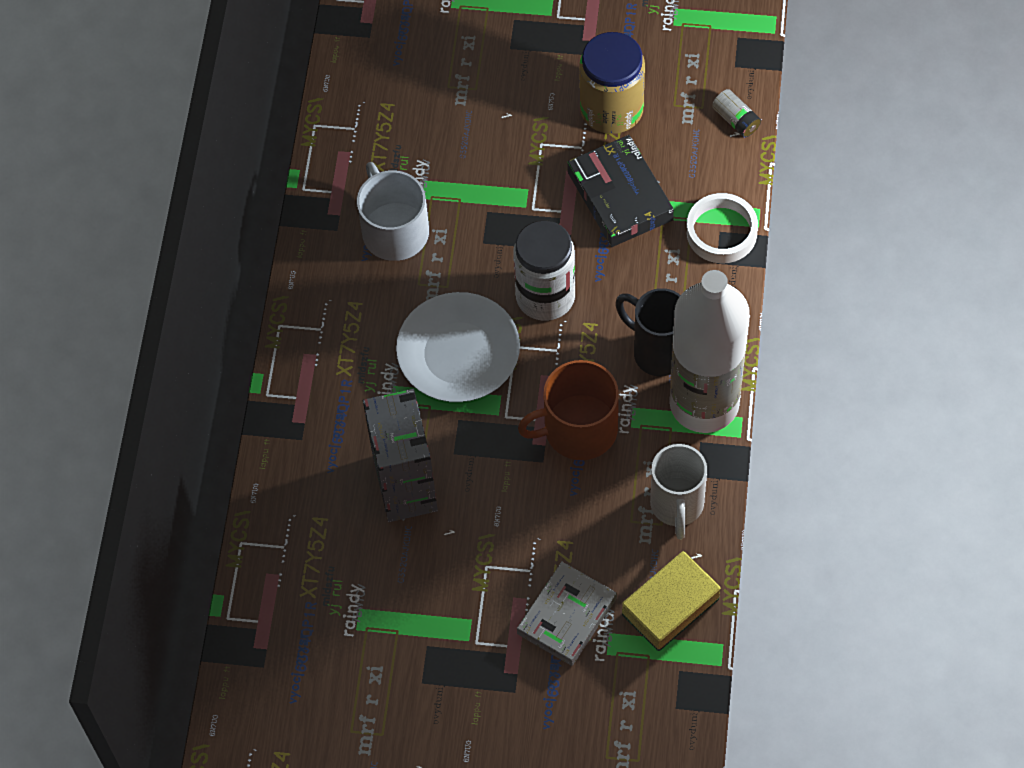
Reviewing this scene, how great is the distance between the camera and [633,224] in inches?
131.35

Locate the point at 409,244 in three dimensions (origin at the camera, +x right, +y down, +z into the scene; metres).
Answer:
(-0.132, -0.180, 3.332)

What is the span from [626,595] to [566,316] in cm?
39.2

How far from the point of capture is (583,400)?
3.255 metres

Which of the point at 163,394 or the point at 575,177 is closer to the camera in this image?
the point at 163,394

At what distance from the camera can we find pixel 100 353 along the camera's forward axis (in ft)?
13.487

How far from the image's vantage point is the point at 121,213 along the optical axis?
4226 millimetres

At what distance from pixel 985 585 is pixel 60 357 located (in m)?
1.487

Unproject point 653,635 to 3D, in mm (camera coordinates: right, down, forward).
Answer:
(168, 299, 3078)

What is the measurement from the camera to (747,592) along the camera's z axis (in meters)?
3.895

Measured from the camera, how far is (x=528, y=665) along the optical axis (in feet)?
10.177

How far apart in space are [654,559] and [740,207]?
1.651 ft

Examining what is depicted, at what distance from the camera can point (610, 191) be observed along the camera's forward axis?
3.360m

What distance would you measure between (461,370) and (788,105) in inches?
47.86

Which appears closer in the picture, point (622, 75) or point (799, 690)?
point (622, 75)

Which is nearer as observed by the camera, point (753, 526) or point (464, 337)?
point (464, 337)

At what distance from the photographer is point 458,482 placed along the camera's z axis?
10.543 ft
